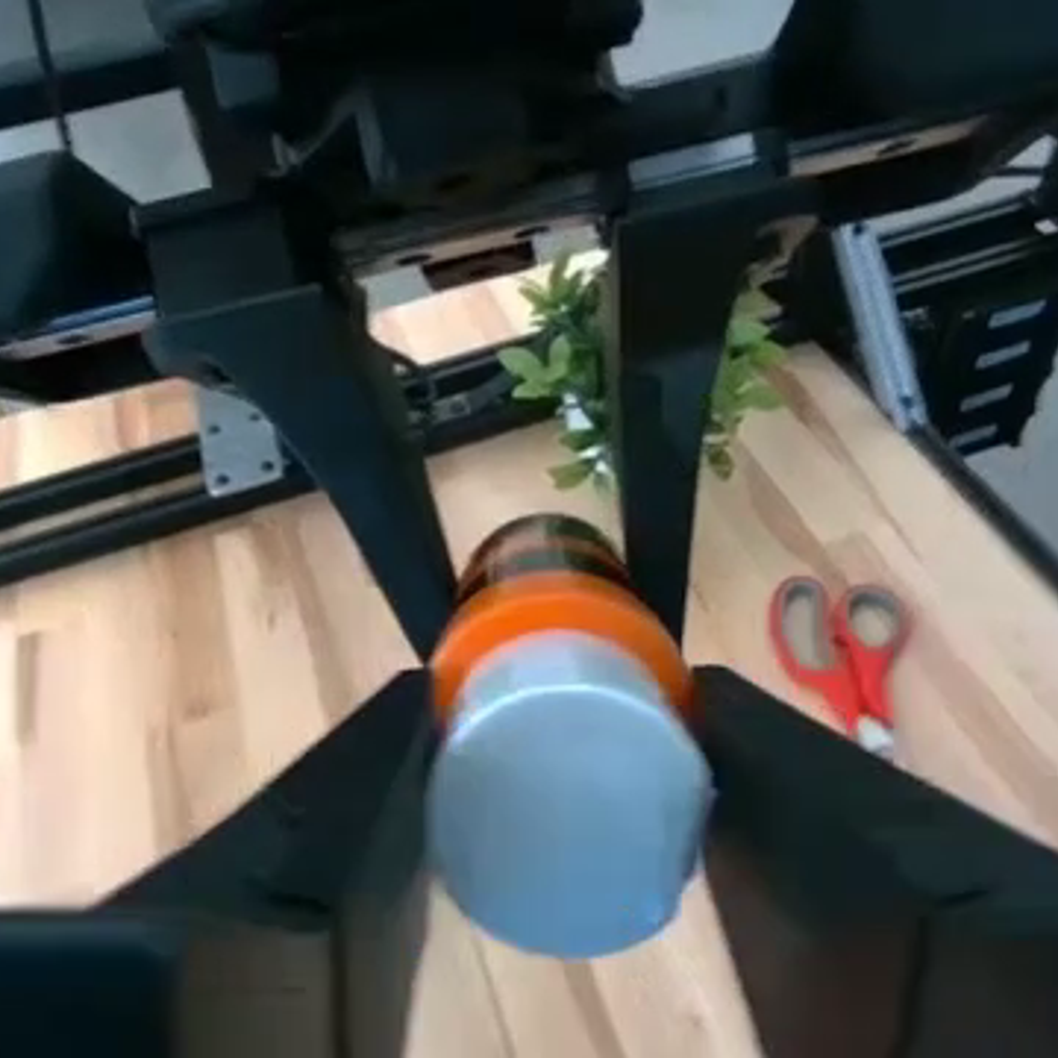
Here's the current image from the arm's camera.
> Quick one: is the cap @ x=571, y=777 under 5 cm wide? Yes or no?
yes
